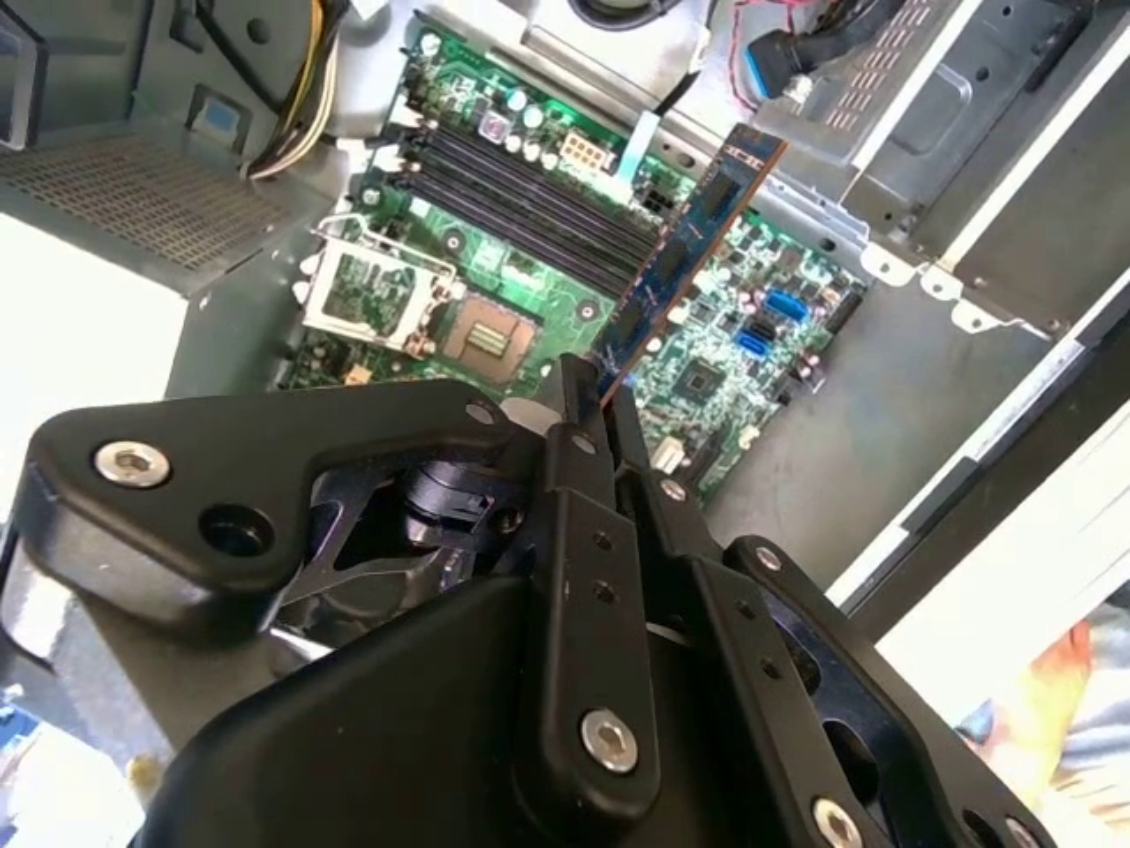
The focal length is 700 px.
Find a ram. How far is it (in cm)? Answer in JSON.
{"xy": [698, 239], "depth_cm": 14.2}
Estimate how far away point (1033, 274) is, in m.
0.260
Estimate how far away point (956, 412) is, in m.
0.266
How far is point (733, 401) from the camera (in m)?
0.381
